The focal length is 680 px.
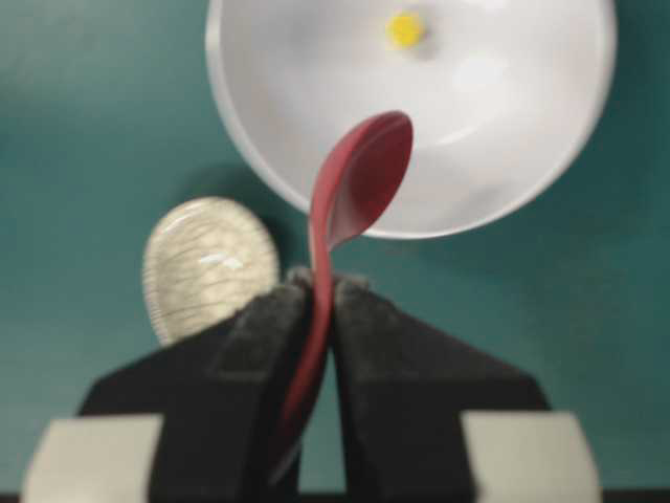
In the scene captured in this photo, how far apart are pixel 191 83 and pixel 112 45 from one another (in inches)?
1.78

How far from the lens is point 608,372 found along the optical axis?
331 mm

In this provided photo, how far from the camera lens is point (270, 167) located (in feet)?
0.90

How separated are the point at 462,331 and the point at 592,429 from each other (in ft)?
0.26

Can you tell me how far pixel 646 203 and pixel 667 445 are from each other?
0.389 feet

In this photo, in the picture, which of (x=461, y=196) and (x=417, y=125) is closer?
(x=461, y=196)

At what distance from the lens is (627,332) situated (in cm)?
32.8

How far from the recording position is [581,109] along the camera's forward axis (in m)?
0.26

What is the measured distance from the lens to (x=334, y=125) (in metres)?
0.31

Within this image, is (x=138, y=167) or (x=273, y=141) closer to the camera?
(x=273, y=141)

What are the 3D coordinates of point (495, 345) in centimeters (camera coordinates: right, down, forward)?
(8.1, 4.2, 33.6)

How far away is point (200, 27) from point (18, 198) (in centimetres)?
13.2

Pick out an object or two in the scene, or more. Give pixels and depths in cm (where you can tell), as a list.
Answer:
- bowl [262,126]: 28.5 cm
- spoon [351,194]
- yellow block [404,28]: 30.2 cm

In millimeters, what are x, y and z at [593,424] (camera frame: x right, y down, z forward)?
(129, 80, 334)

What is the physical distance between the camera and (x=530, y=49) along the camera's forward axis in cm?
29.5

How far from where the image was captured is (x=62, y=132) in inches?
13.88

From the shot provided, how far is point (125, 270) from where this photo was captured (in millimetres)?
356

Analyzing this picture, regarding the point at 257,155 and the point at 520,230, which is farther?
the point at 520,230
